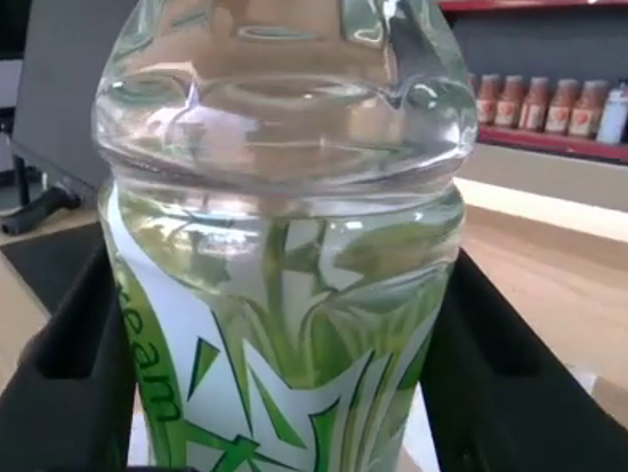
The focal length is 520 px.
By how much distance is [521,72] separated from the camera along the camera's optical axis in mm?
1896

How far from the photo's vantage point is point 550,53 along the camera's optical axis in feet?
6.002

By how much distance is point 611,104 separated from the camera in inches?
64.10

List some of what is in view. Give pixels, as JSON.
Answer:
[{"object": "bottle", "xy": [285, 274]}]

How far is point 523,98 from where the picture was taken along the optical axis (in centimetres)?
176.7

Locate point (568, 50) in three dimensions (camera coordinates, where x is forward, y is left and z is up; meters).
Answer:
(1.802, -0.795, 0.591)

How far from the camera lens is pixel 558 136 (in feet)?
5.634

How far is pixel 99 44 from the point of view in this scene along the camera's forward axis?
0.418 m

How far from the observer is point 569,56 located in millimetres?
1804

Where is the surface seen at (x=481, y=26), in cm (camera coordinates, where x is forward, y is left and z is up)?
(192.7, -57.2, 73.0)

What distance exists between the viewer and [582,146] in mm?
1681
